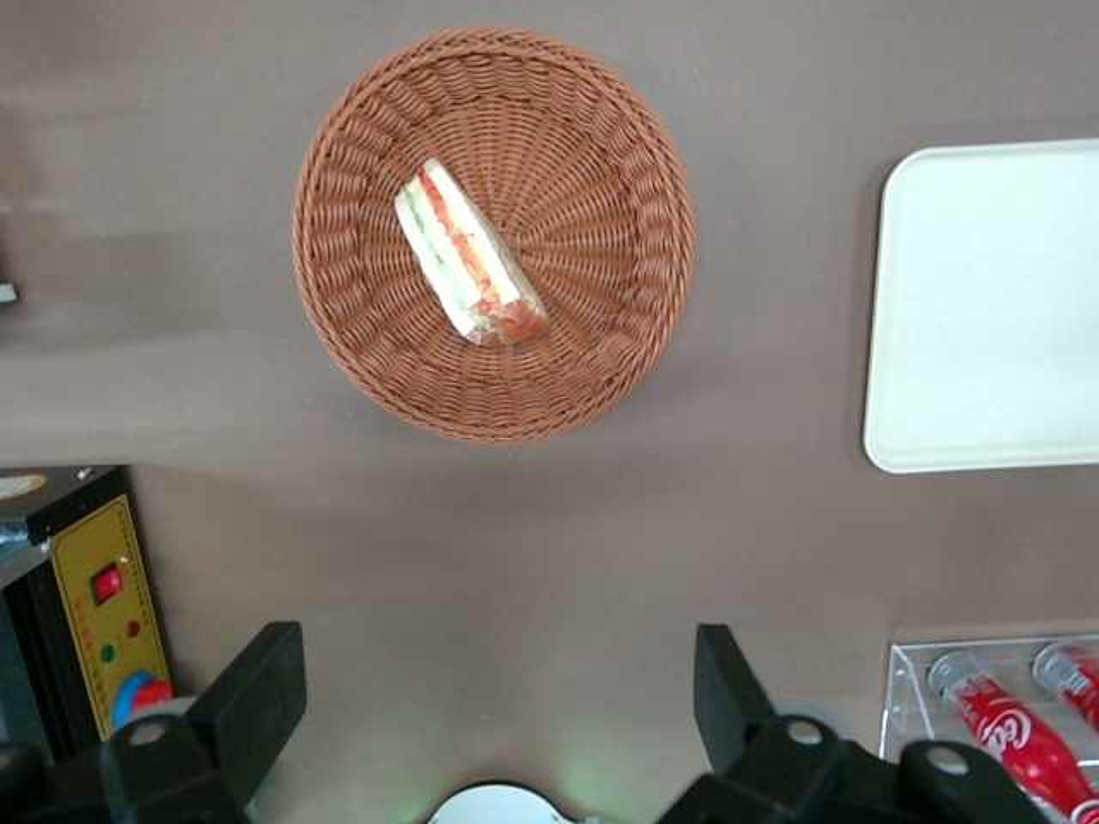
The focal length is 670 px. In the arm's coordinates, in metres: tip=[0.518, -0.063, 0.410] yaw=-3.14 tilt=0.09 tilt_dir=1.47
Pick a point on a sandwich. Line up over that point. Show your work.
Sandwich: pixel (467, 258)
Going straight down, the gripper lands at: (540, 364)
Gap right in the picture ≈ -0.045 m
Gap up in the picture ≈ 0.086 m
Picture right, in the arm's axes = (cos(yaw), sin(yaw)) = (cos(-3.14), sin(-3.14)) = (-1.000, -0.002)
Picture up, in the arm's axes = (-sin(yaw), cos(yaw)) = (0.002, -1.000)
Move = gap right · picture right + gap up · picture up = -0.045 · (-1.000, -0.002) + 0.086 · (0.002, -1.000) = (0.045, -0.086) m
Target = tip + move = (0.518, -0.063) + (0.045, -0.086) = (0.563, -0.149) m
Distance to move = √(0.045² + (-0.086)²) = 0.097 m
Already lined up (within 0.02 m)? 0.097 ≥ 0.02, so no
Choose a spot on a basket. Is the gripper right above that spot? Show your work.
Basket: pixel (370, 328)
Going straight down, the gripper lands at: (540, 364)
Gap right in the picture ≈ -0.135 m
Gap up in the picture ≈ 0.032 m
Picture right, in the arm's axes = (cos(yaw), sin(yaw)) = (cos(-3.14), sin(-3.14)) = (-1.000, -0.002)
Picture up, in the arm's axes = (-sin(yaw), cos(yaw)) = (0.002, -1.000)
Move = gap right · picture right + gap up · picture up = -0.135 · (-1.000, -0.002) + 0.032 · (0.002, -1.000) = (0.135, -0.032) m
Target = tip + move = (0.518, -0.063) + (0.135, -0.032) = (0.653, -0.095) m
Distance to move = √(0.135² + (-0.032)²) = 0.139 m
Lined up (within 0.02 m)? 0.139 ≥ 0.02, so no
